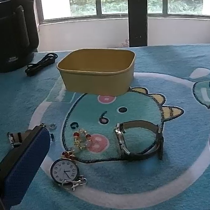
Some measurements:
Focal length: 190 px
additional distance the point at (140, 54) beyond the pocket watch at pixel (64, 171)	27.5 cm
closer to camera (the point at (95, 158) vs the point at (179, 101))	The point at (95, 158)
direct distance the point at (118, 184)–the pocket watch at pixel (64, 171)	7.3 cm
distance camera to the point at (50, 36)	207.0 cm
